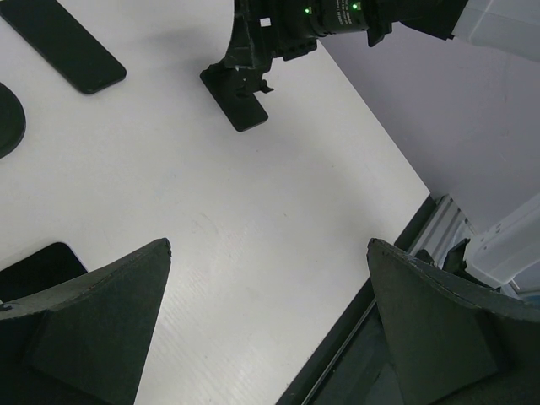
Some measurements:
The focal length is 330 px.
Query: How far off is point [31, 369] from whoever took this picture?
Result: roughly 6.5 centimeters
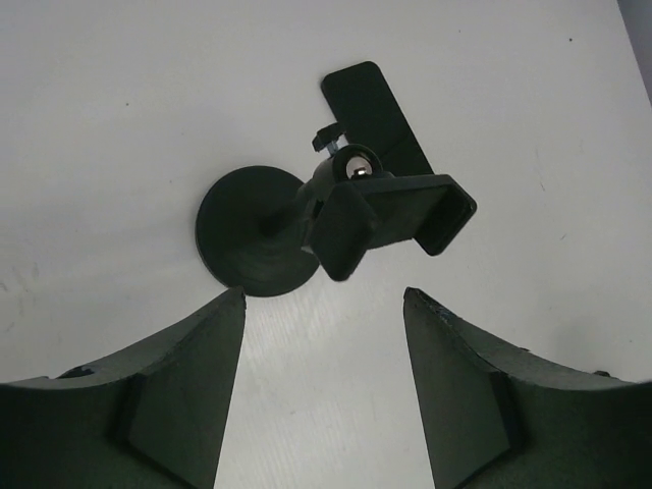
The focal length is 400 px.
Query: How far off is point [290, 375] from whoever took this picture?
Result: roughly 34.0 centimeters
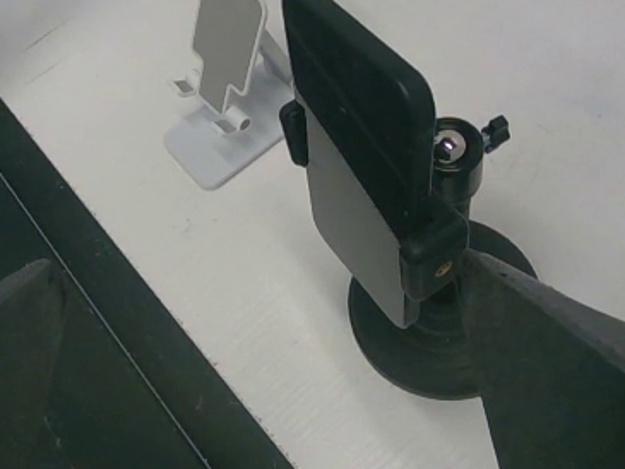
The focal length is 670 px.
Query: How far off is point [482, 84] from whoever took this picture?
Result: roughly 48.4 centimeters
